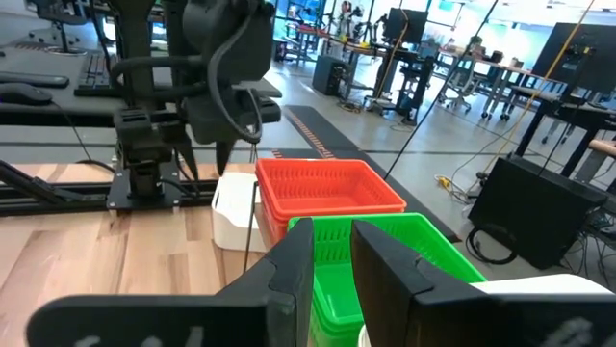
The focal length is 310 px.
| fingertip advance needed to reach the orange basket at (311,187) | 0.303 m. |
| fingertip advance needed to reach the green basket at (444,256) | 0.159 m. |
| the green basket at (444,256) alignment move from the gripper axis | Right 0.122 m / down 0.123 m. |
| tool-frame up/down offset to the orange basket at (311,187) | Down 0.111 m. |
